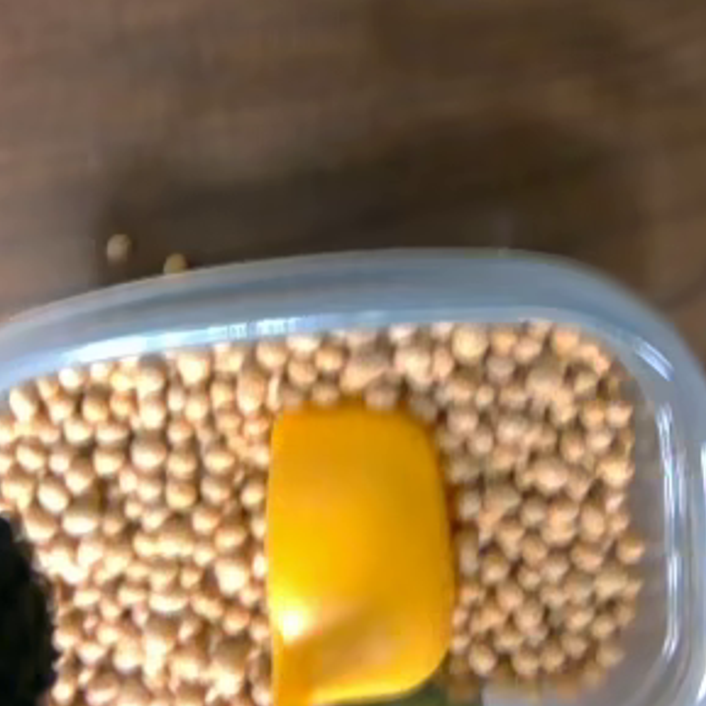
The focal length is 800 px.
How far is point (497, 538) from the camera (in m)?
0.18
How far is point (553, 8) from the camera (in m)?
0.20
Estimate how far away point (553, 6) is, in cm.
19.8
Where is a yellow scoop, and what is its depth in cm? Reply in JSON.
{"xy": [360, 587], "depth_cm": 15.4}
